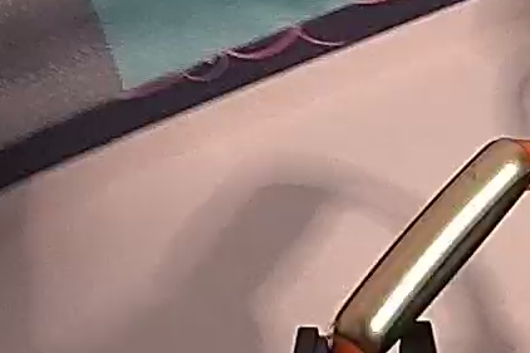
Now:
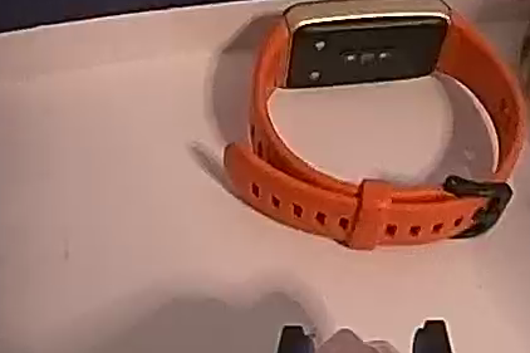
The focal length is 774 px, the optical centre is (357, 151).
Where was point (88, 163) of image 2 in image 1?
[79, 307]
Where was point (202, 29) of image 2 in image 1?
[149, 152]
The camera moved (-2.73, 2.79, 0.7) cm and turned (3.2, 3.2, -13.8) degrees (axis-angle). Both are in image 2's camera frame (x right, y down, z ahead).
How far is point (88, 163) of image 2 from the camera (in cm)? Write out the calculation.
In image 1: (79, 307)
Lens distortion: too large to triangulate
Depth by eye ≈ 17.4 cm
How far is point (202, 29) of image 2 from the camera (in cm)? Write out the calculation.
In image 1: (149, 152)
Lens distortion: small
With the camera's turn undone = (149, 152) rotated by (-3.2, -3.2, 13.8) degrees = (103, 139)
Disparity in y = 139 - 29 = 110 px
Pixels from centre = 139 - 151 = -12 px
Depth = (focal length · move down - pixels from centre · move ahead) / disparity = (774 · 2.79 - (-12) · 0.7) / 110 = (2159.46 - (-8.4)) / 110 = 2167.86 / 110 = 19.7 cm
